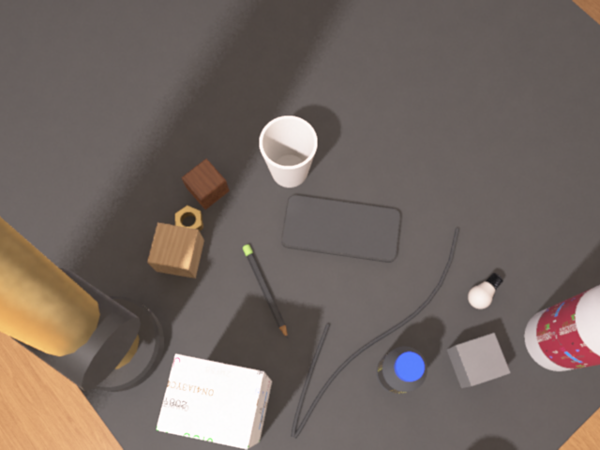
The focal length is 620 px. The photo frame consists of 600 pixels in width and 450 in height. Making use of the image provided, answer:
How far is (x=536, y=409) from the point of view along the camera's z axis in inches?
29.29

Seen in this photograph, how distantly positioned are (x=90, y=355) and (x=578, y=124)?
69.0 cm

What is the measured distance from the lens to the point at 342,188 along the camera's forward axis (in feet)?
2.71

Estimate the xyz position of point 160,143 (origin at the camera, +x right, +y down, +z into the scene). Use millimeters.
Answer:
(-188, -110, 847)

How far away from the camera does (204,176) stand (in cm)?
78.9

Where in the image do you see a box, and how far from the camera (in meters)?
(215, 402), 0.587 meters

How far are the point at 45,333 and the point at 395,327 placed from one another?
16.56 inches

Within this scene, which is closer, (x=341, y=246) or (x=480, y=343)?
(x=480, y=343)

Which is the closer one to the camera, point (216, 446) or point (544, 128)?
point (216, 446)

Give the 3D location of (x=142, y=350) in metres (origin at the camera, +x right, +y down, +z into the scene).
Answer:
(-0.185, 0.146, 0.732)

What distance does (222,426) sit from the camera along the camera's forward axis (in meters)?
0.58

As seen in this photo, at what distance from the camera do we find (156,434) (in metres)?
0.74

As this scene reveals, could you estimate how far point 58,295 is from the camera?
0.48 meters

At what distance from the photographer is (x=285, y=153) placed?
833 mm

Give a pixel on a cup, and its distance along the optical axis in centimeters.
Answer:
(288, 149), 82.5 centimeters

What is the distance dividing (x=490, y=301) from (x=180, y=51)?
1.781 feet

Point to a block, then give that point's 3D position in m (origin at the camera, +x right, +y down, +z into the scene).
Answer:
[176, 250], at (-0.148, 0.031, 0.751)

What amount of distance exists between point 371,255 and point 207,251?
0.21 meters

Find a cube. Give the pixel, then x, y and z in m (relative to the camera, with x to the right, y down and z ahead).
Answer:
(205, 184), at (-0.118, -0.051, 0.786)

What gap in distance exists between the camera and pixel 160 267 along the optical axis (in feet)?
2.51
